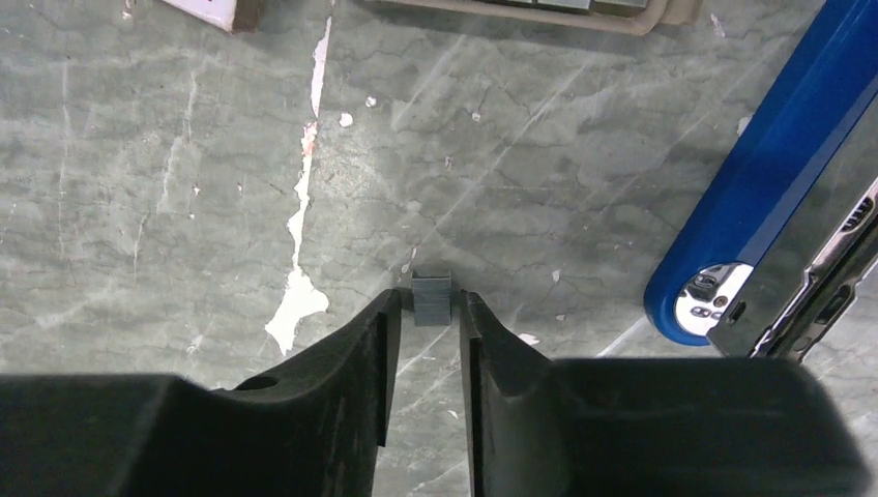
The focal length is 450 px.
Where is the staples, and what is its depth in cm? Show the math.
Position in the image: (432, 295)
Opposite edges: (412, 296), (450, 296)
Apparent size = 450 - 412 = 38 px
Real size ≈ 1.3 cm
Depth = focal length × real size / apparent size = 450 × 1.3 / 38 = 15.4 cm
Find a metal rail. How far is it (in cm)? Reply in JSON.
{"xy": [828, 274], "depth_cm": 10.9}
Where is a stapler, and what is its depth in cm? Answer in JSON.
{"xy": [770, 171], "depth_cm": 12.1}
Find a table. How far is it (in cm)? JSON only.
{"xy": [155, 207], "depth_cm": 13.8}
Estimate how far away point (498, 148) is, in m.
0.128
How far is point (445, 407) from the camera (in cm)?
18.0
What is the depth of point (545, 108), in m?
0.122
